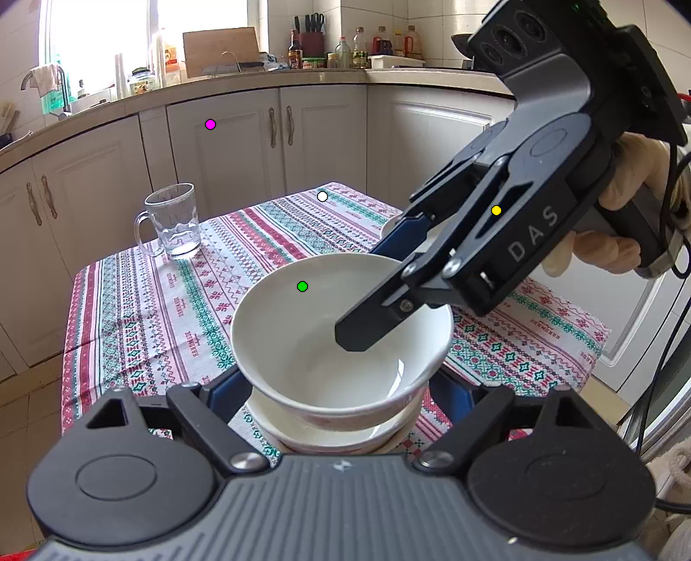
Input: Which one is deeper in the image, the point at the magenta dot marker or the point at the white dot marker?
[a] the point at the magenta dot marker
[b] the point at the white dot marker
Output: a
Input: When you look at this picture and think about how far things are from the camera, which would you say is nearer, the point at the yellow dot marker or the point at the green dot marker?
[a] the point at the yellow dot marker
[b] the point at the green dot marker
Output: a
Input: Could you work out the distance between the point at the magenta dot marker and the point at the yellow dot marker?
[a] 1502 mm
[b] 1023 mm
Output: b
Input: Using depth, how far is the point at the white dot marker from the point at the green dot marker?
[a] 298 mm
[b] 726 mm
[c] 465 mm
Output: c
